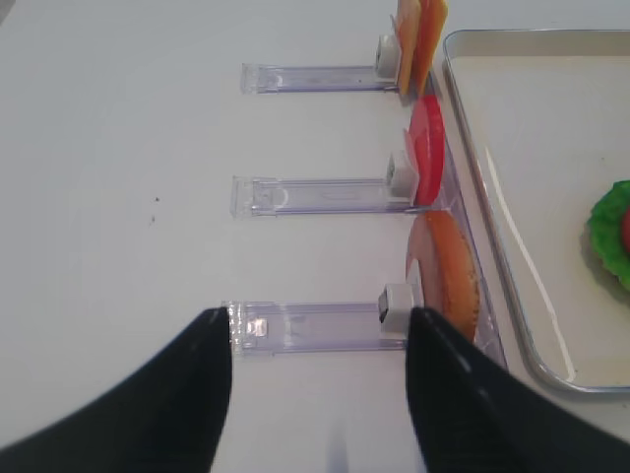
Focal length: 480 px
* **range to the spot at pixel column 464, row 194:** 39.1 centimeters
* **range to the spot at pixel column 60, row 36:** 55.2 centimeters
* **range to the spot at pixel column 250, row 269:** 37.0 centimeters
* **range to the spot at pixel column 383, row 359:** 32.4 centimeters
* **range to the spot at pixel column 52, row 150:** 44.9 centimeters
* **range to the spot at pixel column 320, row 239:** 38.4 centimeters
